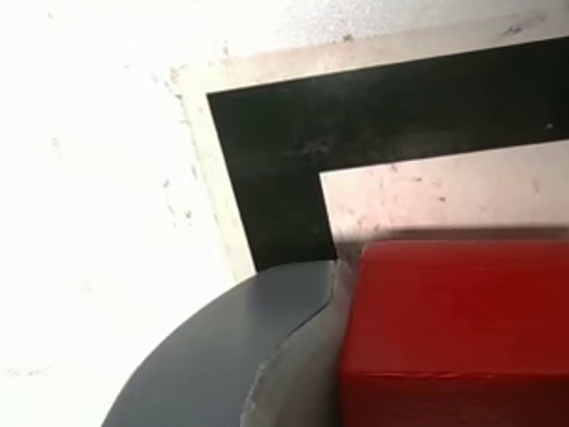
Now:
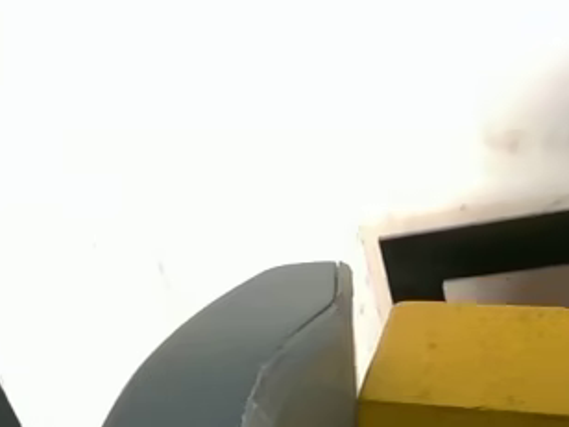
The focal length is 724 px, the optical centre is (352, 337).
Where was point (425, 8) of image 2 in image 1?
out of view
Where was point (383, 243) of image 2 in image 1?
[215, 98]
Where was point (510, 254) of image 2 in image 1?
[434, 122]
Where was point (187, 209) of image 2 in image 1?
out of view
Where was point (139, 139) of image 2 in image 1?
out of view
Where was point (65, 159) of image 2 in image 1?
out of view
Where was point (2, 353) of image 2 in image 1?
out of view
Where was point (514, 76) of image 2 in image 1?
out of view
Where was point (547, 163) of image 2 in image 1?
out of view
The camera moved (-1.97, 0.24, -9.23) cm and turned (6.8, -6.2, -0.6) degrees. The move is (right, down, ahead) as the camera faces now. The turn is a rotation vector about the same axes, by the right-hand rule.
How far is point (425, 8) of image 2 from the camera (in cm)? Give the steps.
In image 1: out of view, so can't triangulate
Depth by eye ~ 20.1 cm
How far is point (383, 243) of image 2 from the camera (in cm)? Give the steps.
In image 1: (215, 98)
Lens distortion: small
With the camera's turn undone = (215, 98) rotated by (-6.8, 6.2, 0.6) degrees = (300, 192)
Shift in x = 300 - 383 = -83 px
Pixels from centre = 300 - 352 = -52 px
Depth = (focal length * move right - pixels from centre * move ahead) / shift = (724 * (-1.97) - (-52) * (-9.23)) / (-83) = (-1426.28 - 479.96) / (-83) = -1906.24 / (-83) = 23.0 cm
